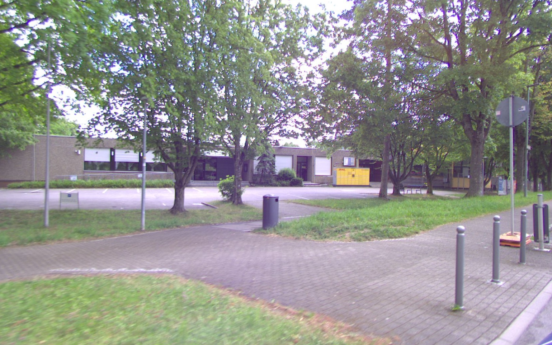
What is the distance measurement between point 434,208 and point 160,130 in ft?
32.4

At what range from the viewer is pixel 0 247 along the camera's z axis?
25.2 feet

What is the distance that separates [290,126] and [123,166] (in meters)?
20.3

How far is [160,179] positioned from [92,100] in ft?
47.5

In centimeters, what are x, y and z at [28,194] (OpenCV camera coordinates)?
(-1639, 139, 2280)

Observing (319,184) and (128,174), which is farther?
(319,184)

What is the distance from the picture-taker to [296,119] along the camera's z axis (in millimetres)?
20463

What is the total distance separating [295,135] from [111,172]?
71.9 feet

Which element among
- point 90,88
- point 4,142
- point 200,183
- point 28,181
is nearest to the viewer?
point 90,88

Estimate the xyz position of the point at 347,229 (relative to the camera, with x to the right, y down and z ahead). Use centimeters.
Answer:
(185, 142, 932)

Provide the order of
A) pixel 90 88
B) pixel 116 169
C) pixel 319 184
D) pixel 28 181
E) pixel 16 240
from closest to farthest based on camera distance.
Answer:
pixel 16 240
pixel 90 88
pixel 28 181
pixel 116 169
pixel 319 184

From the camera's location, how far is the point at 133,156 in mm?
33573

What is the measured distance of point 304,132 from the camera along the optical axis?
59.5 feet

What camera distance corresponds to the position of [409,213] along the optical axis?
35.0 feet

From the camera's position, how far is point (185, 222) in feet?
39.7

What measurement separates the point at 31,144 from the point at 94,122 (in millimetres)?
22727

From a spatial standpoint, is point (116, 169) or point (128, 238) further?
point (116, 169)

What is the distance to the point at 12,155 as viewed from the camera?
29.4 m

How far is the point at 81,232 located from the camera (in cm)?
968

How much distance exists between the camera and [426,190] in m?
39.3

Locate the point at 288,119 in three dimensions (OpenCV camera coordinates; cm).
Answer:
(67, -288, 2018)

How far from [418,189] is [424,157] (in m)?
7.20

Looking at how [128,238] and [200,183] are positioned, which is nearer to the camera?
[128,238]
